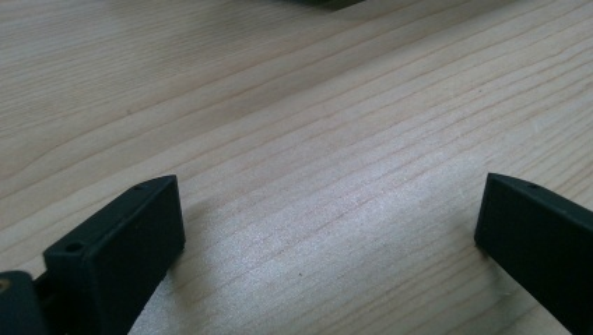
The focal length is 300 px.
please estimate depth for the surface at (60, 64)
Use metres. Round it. 0.16 metres
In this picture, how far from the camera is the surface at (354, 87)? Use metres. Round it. 0.15 metres
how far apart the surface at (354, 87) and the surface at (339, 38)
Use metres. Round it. 0.04 metres
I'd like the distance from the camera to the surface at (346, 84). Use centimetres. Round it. 15 centimetres
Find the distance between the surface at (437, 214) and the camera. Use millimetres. 121 millimetres
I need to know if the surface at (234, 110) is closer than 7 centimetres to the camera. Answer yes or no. no
